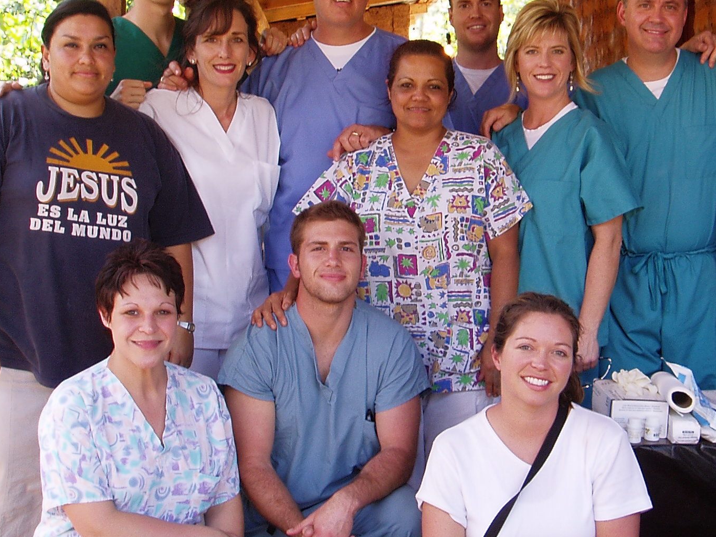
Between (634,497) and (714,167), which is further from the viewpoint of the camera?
(714,167)

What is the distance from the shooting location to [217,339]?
9.52 feet

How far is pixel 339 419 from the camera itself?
263 centimetres

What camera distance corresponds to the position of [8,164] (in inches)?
99.9

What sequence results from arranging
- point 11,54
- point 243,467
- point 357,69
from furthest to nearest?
point 11,54
point 357,69
point 243,467

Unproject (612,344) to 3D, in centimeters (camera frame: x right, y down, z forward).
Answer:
(75, 22, 283)

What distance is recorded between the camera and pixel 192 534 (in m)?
2.34

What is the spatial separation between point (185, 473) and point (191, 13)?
1330mm

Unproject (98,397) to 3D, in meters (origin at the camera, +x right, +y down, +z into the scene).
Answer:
(-0.60, 0.30, 2.32)

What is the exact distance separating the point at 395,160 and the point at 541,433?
3.15 feet

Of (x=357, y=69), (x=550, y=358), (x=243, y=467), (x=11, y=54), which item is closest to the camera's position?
(x=550, y=358)

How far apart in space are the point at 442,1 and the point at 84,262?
1817 centimetres

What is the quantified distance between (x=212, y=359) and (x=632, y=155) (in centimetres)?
137

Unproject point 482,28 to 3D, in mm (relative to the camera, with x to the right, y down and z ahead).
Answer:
(436, -837, 3403)

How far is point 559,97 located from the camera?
9.04ft

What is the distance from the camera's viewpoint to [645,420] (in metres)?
2.38

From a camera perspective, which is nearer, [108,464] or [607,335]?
[108,464]

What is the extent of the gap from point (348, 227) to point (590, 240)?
0.70m

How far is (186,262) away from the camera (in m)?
2.78

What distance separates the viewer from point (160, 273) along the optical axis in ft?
7.74

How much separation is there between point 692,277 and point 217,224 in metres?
1.39

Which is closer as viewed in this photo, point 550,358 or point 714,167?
point 550,358

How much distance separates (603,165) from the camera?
265 cm
